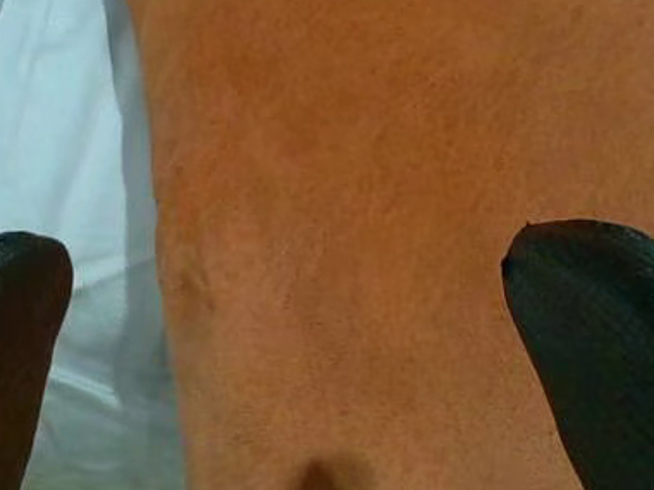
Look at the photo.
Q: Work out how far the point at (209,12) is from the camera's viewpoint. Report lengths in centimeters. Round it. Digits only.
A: 23
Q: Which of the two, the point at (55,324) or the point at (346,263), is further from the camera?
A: point at (346,263)
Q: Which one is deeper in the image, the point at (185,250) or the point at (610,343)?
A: point at (185,250)
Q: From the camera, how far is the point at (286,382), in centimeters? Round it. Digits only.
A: 18
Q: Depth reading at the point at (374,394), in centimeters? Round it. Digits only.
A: 18
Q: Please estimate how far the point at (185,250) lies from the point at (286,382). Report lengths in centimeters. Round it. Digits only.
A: 5
